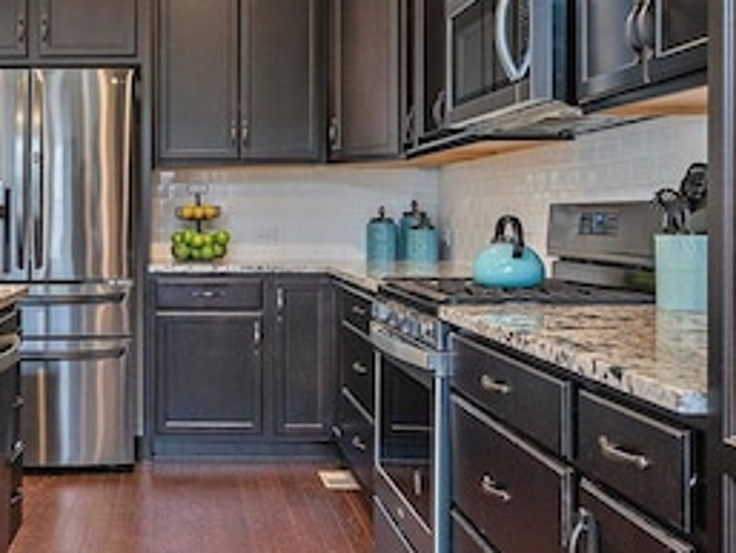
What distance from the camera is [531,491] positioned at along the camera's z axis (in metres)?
1.96

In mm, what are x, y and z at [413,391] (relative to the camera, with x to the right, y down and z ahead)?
(111, 316, 2753)

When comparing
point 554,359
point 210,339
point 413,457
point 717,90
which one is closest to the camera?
point 717,90

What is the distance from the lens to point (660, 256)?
246 centimetres

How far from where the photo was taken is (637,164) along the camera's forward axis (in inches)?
128

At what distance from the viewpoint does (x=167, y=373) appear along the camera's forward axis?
4.42 meters

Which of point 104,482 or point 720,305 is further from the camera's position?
point 104,482

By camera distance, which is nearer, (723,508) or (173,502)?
(723,508)

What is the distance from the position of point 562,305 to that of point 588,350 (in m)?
0.84

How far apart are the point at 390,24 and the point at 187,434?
2122 mm

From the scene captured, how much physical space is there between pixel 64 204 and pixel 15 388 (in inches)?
57.5

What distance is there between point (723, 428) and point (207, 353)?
3.34m

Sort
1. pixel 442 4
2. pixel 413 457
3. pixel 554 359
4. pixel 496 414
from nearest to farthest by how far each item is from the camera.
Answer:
pixel 554 359, pixel 496 414, pixel 413 457, pixel 442 4

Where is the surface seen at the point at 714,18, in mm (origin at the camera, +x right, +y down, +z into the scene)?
(430, -332, 1342)

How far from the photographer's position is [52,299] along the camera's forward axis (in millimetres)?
4084

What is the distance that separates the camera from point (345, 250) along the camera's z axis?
5.14 m

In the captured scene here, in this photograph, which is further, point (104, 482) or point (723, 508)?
point (104, 482)

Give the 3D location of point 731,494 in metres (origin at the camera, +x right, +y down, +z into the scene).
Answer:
(0.44, 0.27, 1.32)

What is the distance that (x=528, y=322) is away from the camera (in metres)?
2.16

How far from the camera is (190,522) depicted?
3531 mm

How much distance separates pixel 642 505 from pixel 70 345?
3088mm

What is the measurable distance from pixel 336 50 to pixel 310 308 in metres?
1.24

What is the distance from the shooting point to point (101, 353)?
4.18m
